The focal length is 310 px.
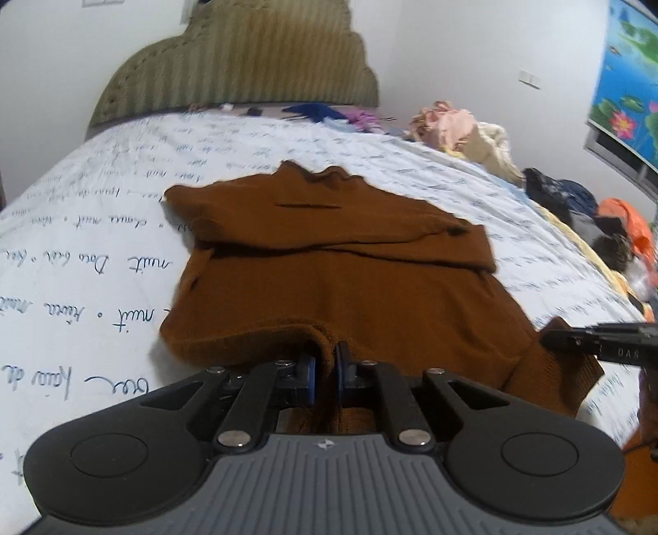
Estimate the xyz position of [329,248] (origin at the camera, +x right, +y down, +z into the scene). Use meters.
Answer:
(0.004, -0.028, 0.346)

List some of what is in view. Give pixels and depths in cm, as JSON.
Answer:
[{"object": "olive padded headboard", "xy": [247, 62], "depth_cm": 116.7}, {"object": "white sheet", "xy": [103, 231], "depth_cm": 27.1}, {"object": "brown knit sweater", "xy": [350, 284], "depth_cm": 30.6}]

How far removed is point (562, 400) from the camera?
18.3 cm

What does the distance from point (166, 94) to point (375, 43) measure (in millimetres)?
1679

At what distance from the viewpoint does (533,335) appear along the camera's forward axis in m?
0.293

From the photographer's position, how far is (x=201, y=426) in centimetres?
6.9

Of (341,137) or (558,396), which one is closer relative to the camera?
(558,396)

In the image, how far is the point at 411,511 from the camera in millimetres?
40

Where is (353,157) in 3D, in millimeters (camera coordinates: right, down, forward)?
(64, -268, 672)

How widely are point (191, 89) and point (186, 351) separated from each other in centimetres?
128.8

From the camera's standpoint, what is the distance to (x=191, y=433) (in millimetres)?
61

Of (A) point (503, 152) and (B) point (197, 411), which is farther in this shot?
(A) point (503, 152)

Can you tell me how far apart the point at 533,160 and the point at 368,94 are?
1.371m

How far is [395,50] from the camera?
202.8 cm

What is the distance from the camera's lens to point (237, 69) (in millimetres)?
1152

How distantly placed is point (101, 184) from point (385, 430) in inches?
17.68

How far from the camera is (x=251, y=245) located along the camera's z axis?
0.970 feet

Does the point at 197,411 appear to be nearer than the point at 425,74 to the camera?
Yes
